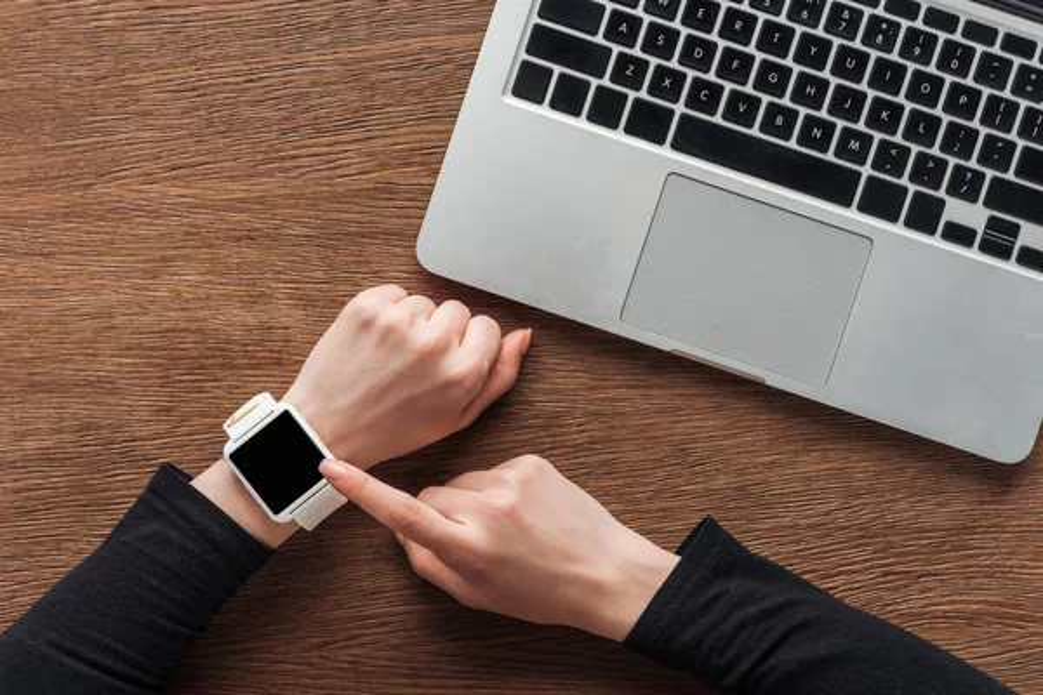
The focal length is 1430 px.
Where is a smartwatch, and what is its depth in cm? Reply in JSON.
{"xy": [280, 461], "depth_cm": 69.9}
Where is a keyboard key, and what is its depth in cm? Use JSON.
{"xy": [767, 160], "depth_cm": 69.3}
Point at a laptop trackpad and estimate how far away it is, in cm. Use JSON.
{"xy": [746, 280], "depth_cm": 70.0}
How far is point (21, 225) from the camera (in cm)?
72.9
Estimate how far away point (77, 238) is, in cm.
72.9
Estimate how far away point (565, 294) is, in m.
0.699
